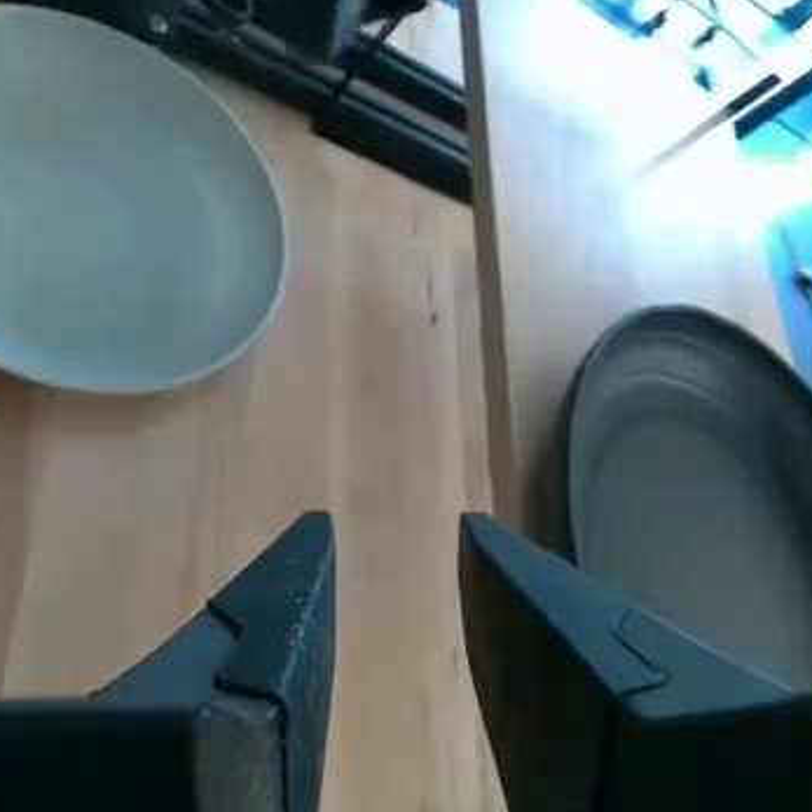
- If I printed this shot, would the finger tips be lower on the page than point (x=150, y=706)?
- No.
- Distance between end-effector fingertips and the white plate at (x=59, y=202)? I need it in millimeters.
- Distance is 309 mm.
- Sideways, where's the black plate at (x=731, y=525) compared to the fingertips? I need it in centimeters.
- For the black plate at (x=731, y=525): 13.8 cm right.
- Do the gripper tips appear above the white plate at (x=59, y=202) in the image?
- No.
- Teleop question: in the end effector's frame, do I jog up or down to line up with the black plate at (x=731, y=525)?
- You'd move down.
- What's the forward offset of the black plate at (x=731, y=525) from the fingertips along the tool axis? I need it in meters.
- Roughly 0.158 m ahead of the tips.
